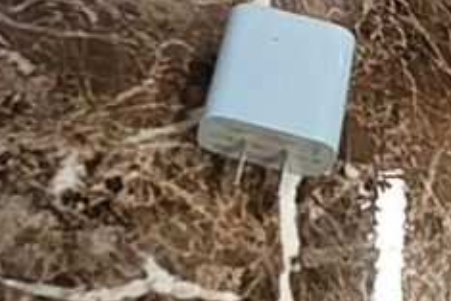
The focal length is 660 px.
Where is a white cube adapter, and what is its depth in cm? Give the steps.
Position in the image: (277, 100)
Edge pixels: (261, 166), (300, 16)
Span in the image = √((300 − 261)² + (166 − 16)²) = 155 px
Real span ≈ 4.8 cm
Depth = focal length × real span ÷ span in the image = 660 × 4.8 ÷ 155 = 20.4 cm
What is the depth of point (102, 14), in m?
0.236
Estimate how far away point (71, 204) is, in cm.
20.1
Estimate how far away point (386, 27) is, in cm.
23.3
